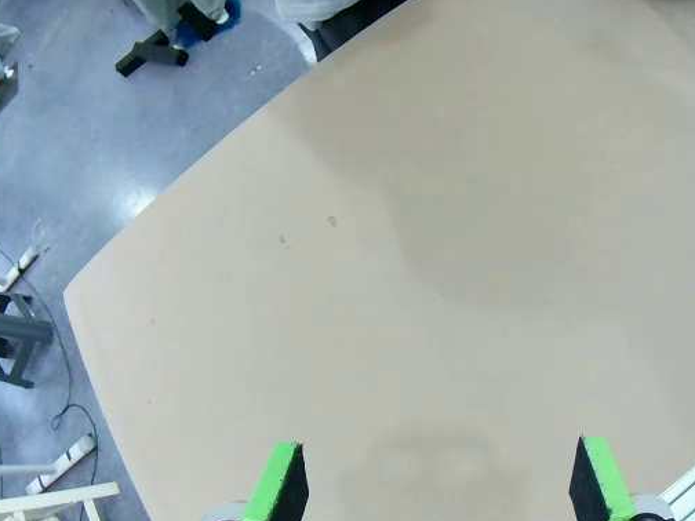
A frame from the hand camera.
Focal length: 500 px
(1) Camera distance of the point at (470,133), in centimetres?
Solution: It's roughly 48.7 cm from the lens.
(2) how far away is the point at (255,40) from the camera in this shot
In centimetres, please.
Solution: Looks like 177.3 cm.
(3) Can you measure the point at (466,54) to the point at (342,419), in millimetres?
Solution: It comes to 409 mm.
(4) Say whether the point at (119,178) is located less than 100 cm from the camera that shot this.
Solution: Nope
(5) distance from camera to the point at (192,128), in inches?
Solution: The camera is 69.0 in from the point at (192,128).
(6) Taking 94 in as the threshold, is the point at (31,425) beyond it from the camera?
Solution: Nope
